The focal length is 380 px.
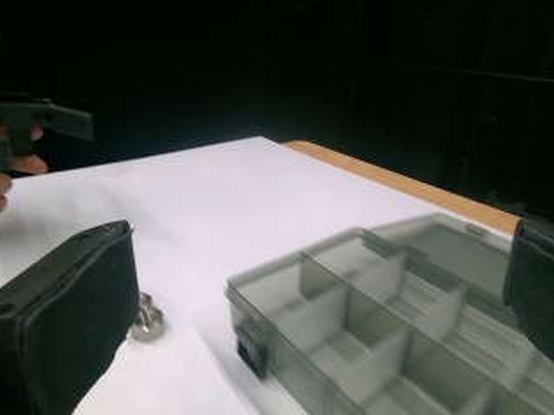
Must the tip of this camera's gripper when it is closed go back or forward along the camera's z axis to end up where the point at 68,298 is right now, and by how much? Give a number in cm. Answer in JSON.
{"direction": "back", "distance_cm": 4.9}

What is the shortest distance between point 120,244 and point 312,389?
0.148 meters

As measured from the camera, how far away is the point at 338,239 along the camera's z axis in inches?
11.64

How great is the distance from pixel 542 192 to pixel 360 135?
92.5 centimetres

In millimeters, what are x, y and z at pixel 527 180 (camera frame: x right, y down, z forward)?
(1187, -127, 1749)

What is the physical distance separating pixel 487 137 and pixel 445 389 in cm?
147.1

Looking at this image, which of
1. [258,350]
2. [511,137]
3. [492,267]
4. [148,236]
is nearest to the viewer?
[258,350]

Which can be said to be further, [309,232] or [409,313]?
[309,232]

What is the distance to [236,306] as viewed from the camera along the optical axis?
0.233 meters

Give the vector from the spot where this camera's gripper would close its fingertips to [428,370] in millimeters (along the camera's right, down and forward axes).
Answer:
(73, 83, 94)

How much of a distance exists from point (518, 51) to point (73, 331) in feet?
6.250

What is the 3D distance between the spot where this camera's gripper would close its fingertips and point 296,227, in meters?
0.278

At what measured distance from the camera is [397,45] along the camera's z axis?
137.3 centimetres

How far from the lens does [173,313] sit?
0.894 feet

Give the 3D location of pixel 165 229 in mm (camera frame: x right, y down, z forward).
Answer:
(-113, 22, 381)

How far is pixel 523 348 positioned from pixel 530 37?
5.741 feet

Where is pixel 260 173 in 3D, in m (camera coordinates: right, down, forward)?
(-0.023, -0.047, 0.528)

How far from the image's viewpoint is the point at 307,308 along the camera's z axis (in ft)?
0.744

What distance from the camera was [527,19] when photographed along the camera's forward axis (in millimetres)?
1470

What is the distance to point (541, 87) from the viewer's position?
3.030ft

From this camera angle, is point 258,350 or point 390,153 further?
point 390,153

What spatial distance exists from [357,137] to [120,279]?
1565 millimetres

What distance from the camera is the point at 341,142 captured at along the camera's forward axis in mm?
1513

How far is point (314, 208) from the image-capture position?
1.417 feet

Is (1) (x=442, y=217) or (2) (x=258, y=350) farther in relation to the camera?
(1) (x=442, y=217)

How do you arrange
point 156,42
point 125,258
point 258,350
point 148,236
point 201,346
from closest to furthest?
point 125,258, point 258,350, point 201,346, point 148,236, point 156,42

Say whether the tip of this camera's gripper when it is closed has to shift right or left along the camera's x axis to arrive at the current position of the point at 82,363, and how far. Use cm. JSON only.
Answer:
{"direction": "left", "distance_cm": 4.6}
